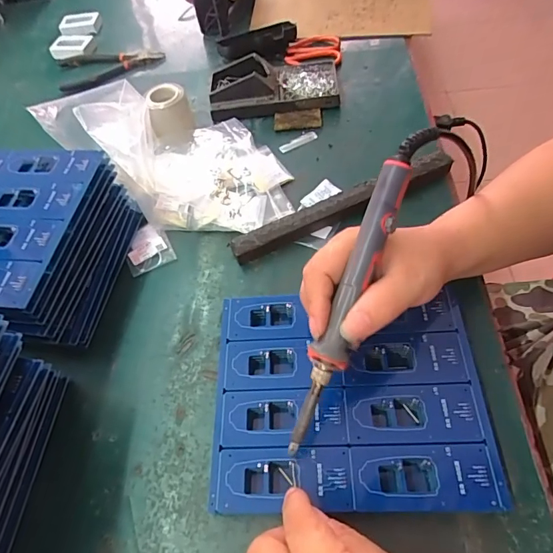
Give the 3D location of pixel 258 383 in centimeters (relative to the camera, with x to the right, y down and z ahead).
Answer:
(-1.4, 8.2, 32.7)

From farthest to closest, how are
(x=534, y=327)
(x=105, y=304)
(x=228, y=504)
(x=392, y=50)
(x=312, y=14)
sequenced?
(x=312, y=14), (x=392, y=50), (x=534, y=327), (x=105, y=304), (x=228, y=504)

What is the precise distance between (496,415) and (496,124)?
169.4 centimetres

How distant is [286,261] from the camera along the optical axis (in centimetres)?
41.1

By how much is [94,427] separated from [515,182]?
0.392m

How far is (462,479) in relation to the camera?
0.278 metres

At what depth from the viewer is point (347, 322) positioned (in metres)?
0.264

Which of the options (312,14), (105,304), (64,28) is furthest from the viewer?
(64,28)

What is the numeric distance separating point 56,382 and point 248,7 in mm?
621

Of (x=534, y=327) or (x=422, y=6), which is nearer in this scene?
(x=534, y=327)

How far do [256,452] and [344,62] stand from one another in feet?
1.621

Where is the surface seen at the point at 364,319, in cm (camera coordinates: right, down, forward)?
(5.4, 2.6, 26.2)

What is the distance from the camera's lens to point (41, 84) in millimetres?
636

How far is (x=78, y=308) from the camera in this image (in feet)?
1.216

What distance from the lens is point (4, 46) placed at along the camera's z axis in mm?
730

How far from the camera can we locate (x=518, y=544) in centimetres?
27.1

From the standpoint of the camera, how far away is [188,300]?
397 mm

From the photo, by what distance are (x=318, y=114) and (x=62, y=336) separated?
36.8 centimetres

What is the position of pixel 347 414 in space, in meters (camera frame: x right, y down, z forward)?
(0.051, 0.100, 0.308)

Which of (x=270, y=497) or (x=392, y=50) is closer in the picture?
(x=270, y=497)

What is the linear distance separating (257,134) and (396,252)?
0.957 ft

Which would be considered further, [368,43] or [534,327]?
[368,43]

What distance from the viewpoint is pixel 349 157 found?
479 millimetres
